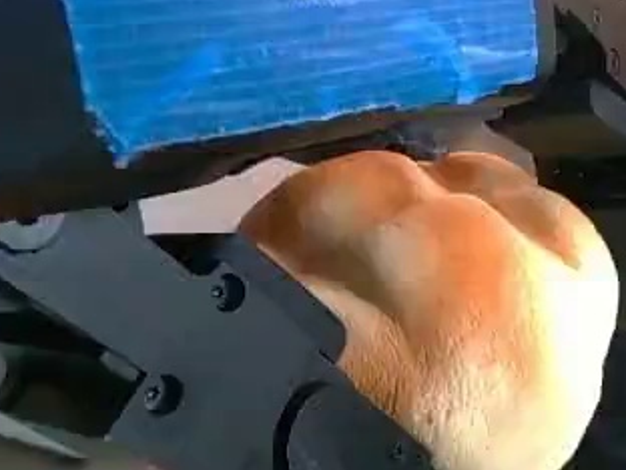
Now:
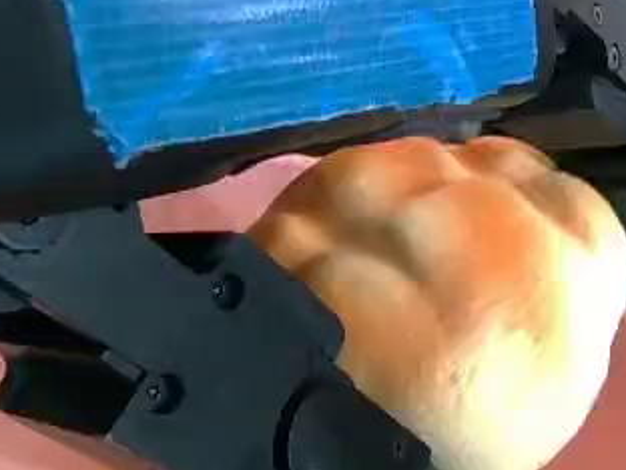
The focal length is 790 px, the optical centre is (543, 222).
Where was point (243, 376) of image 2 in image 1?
on the gripper
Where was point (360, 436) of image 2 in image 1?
on the gripper
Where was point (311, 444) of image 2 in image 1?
on the gripper
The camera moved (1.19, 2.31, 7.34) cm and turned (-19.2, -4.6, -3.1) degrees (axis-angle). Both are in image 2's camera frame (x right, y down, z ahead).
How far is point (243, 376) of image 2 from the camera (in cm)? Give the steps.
Match in image 1: it moves with the camera, so can't triangulate
Estimated depth ≈ 8.1 cm
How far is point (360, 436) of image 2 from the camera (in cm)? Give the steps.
Match in image 1: it moves with the camera, so can't triangulate
Estimated depth ≈ 9.1 cm
